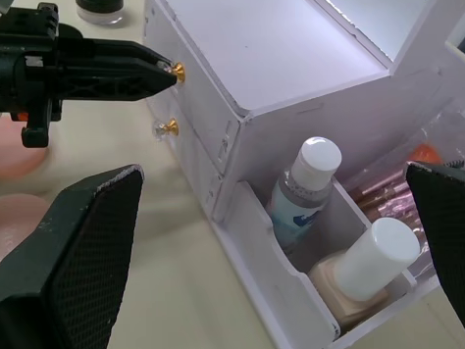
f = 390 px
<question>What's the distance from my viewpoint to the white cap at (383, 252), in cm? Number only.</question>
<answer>17.5</answer>
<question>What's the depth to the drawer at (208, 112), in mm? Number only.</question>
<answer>244</answer>
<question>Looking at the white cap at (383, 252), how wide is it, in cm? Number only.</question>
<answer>2.4</answer>
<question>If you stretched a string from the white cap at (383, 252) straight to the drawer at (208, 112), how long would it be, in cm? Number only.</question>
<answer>13.0</answer>
